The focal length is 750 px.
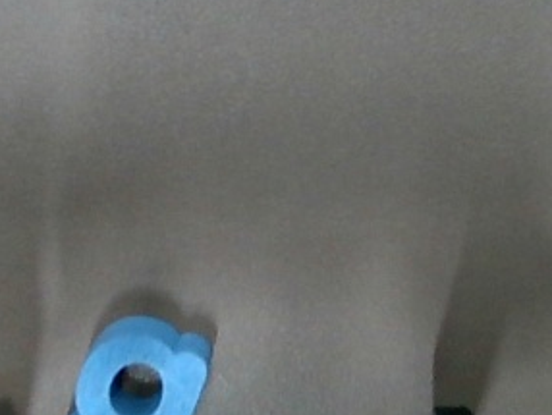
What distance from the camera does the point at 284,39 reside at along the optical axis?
0.139 metres

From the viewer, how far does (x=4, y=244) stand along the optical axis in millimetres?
148

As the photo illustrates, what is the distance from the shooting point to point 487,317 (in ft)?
0.502

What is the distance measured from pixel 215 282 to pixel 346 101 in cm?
4.4

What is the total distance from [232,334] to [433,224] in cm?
4.6

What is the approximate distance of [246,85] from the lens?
0.464ft

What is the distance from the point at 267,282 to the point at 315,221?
0.052 ft

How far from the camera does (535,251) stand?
15.0 cm

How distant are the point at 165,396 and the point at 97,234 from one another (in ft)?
0.112

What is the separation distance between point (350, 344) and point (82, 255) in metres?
0.057

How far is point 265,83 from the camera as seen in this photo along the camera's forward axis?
0.464ft

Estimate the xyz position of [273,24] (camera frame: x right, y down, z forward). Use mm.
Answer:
(-1, -35, 139)

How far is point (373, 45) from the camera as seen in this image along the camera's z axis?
14.0 cm

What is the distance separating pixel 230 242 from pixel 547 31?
73 mm

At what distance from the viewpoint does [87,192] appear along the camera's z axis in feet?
0.478

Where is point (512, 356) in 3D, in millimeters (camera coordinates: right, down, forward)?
(48, 30, 155)

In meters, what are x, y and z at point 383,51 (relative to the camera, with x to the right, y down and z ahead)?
(0.020, -0.030, 0.140)

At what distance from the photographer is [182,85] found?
14.1cm
